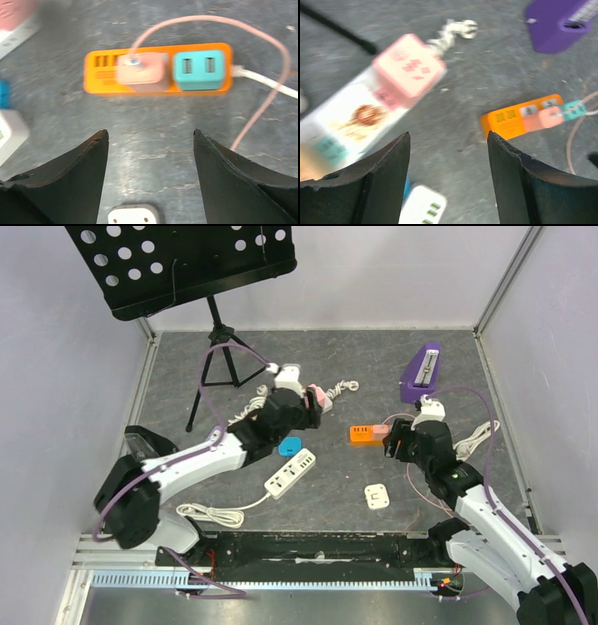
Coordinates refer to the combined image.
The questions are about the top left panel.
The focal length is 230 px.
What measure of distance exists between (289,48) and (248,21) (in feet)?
0.17

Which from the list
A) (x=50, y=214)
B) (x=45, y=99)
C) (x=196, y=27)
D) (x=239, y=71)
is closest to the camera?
(x=50, y=214)

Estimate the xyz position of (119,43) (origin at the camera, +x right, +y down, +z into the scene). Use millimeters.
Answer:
(-37, -86, 282)

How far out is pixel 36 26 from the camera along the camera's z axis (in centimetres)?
30.6

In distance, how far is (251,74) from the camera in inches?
9.12

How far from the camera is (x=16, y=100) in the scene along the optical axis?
1.046 feet

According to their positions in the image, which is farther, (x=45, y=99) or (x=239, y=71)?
(x=45, y=99)

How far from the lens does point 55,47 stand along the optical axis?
308mm

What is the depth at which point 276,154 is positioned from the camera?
226 millimetres

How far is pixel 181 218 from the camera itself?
0.806ft

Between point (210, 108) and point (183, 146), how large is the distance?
0.05m

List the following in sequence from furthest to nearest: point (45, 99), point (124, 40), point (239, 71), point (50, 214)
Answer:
1. point (45, 99)
2. point (124, 40)
3. point (239, 71)
4. point (50, 214)

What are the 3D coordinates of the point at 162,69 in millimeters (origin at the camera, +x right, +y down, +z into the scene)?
(11, -36, 189)

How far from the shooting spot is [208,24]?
254 millimetres

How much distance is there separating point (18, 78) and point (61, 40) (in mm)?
85

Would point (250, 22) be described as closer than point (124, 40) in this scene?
Yes

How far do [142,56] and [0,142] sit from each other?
0.22 meters

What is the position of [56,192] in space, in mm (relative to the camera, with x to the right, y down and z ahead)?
(-28, 25, 69)

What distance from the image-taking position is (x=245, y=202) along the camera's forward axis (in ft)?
0.22

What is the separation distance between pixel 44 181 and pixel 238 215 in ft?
0.21

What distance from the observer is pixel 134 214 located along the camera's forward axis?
0.801 ft

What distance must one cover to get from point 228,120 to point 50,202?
0.21 m

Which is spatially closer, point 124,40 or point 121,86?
point 121,86
